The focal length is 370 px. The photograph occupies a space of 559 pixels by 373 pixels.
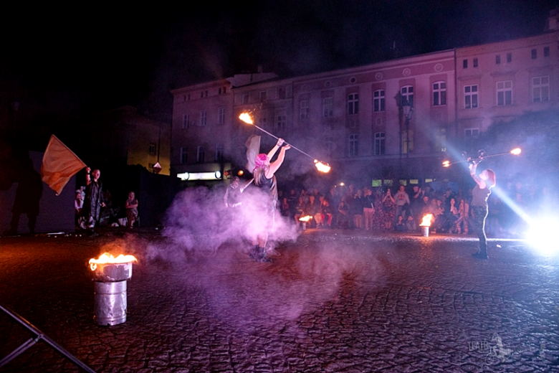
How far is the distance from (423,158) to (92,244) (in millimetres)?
24691

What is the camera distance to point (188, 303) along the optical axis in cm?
445

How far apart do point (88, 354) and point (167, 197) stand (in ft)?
59.2

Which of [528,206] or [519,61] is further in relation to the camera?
[519,61]

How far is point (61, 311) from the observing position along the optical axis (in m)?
4.07

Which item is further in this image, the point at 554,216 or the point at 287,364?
the point at 554,216

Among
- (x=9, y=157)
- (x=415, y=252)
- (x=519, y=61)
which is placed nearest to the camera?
(x=415, y=252)

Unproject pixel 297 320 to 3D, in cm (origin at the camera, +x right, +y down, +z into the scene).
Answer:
(19, 138, 379)

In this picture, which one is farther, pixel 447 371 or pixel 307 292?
pixel 307 292

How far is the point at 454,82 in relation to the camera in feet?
92.3

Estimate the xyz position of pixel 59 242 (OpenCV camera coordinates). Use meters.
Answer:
(-6.38, 1.63, 10.66)

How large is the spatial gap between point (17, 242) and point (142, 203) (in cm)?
810

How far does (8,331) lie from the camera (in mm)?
3422

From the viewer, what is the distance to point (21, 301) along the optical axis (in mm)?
4422

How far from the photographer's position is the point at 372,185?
29.9m

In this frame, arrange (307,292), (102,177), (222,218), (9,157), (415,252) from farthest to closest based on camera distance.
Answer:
(102,177) > (222,218) > (9,157) > (415,252) > (307,292)

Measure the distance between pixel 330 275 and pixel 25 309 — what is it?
4138 mm

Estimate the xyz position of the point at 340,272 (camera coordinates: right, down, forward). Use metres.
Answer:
(1.03, 1.47, 6.27)

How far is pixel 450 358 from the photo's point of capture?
292cm

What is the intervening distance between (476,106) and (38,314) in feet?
99.4

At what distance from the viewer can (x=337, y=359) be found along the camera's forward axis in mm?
2896

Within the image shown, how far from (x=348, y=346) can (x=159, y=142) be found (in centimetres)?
4497

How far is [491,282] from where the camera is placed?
564cm
